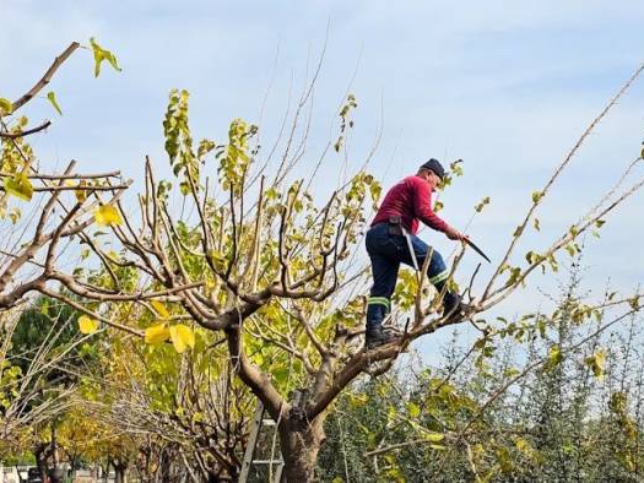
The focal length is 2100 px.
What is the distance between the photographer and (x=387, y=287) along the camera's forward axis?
12.3m

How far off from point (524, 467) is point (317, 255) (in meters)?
2.54

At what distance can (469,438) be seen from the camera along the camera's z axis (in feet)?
43.1

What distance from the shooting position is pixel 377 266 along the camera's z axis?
1228 centimetres

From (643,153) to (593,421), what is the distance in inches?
201

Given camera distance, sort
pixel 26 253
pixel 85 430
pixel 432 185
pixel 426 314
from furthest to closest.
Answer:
1. pixel 85 430
2. pixel 432 185
3. pixel 426 314
4. pixel 26 253

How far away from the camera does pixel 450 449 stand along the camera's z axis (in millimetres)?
11324

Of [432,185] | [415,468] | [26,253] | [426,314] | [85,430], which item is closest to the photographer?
[26,253]

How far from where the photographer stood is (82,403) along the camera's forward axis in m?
18.2

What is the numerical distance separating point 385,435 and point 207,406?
217cm

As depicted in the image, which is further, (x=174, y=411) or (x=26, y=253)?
(x=174, y=411)

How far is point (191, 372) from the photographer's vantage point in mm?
15725

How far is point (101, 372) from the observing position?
26372 mm

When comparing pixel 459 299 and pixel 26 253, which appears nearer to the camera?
pixel 26 253

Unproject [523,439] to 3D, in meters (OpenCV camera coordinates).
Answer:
(1.35, 1.33, 14.07)

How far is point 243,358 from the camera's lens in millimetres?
11526

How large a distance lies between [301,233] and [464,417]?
198cm

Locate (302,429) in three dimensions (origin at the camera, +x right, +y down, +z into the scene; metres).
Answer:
(-0.11, 1.10, 12.20)

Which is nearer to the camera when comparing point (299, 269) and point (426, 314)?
point (426, 314)

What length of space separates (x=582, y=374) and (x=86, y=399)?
6.34 m

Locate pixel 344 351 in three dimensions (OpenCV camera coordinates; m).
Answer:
(0.14, 0.71, 13.56)

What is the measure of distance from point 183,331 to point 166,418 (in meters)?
12.1

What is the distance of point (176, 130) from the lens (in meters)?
10.8
